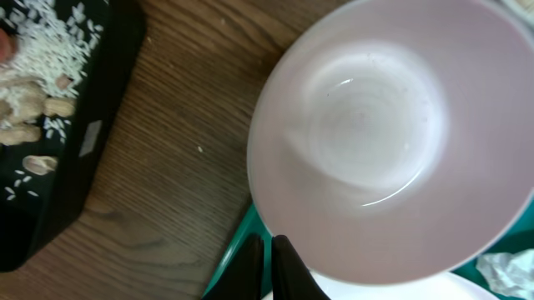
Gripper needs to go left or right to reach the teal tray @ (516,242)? That's right.
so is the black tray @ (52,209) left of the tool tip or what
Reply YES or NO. YES.
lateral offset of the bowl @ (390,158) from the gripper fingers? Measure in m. Roughly 0.07 meters to the right for the bowl @ (390,158).
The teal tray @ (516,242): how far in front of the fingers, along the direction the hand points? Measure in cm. Estimated 4 centimeters.
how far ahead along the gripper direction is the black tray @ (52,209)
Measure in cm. I'd say 5 centimeters.
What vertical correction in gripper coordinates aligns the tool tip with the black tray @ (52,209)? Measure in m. The up/down move of the end effector in its own frame that lines it up with the black tray @ (52,209) is 0.03 meters down.
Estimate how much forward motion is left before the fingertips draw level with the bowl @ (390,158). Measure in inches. Estimated 3 inches.
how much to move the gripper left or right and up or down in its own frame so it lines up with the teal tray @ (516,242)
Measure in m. The sideways and vertical offset from the gripper's axis to the teal tray @ (516,242) is 0.14 meters to the right and 0.04 meters down.
